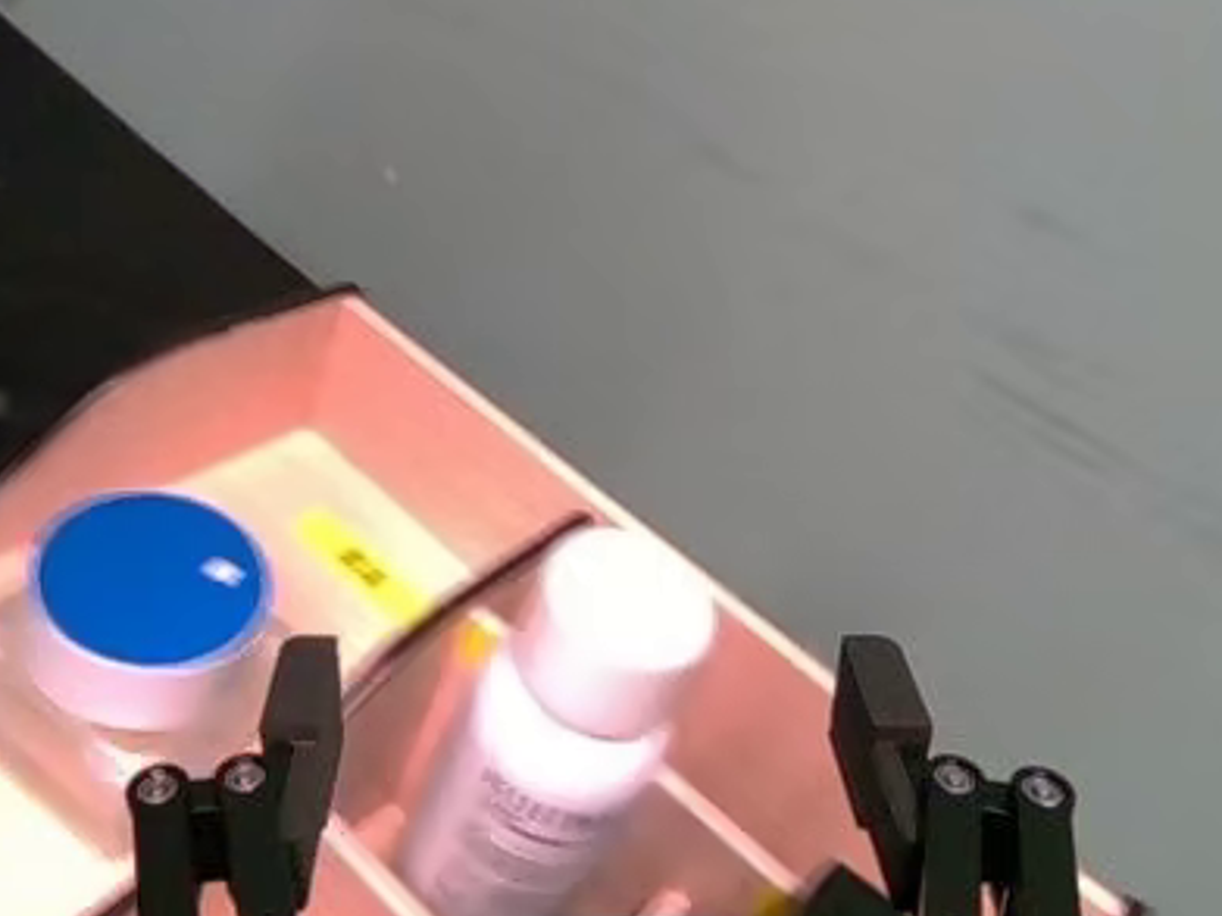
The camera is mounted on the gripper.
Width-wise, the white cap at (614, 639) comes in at 3.3 cm.
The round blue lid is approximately 5.0 cm in width.
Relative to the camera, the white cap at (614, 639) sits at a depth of 23.2 cm.
